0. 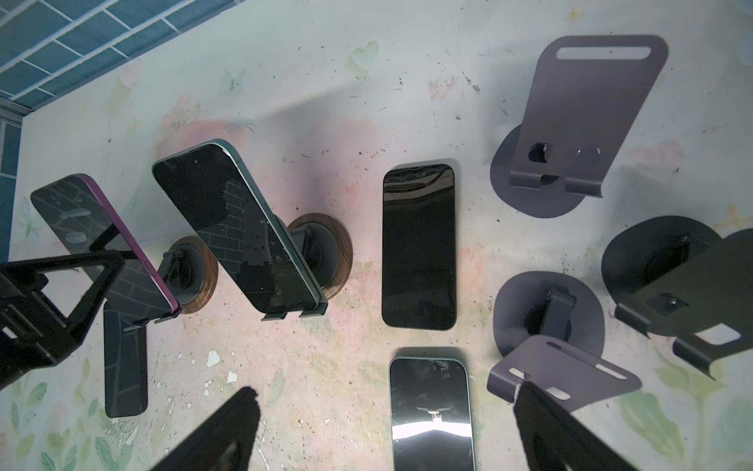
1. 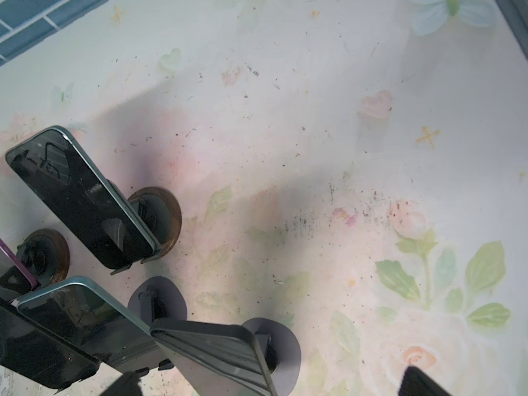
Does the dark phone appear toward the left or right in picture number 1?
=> left
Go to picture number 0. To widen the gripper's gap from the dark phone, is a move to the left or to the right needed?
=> right
